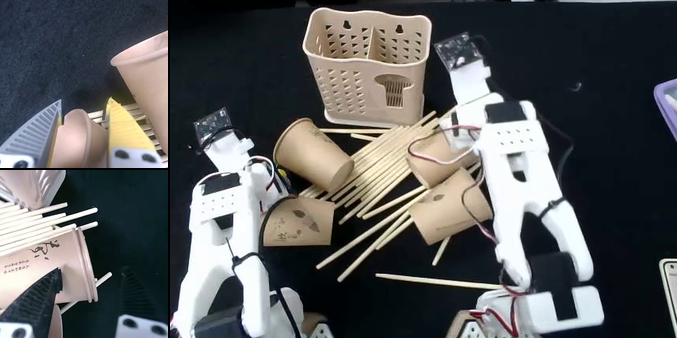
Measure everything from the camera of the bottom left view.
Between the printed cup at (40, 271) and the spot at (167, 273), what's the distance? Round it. 17 centimetres
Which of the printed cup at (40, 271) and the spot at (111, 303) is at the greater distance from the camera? the spot at (111, 303)
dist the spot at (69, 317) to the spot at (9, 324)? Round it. 14 centimetres
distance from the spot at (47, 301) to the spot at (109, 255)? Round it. 12 centimetres
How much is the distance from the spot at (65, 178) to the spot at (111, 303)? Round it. 17 centimetres
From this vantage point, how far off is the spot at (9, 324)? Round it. 8 centimetres
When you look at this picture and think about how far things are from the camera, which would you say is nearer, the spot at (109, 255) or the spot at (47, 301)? the spot at (47, 301)
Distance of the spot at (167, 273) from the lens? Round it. 22 centimetres
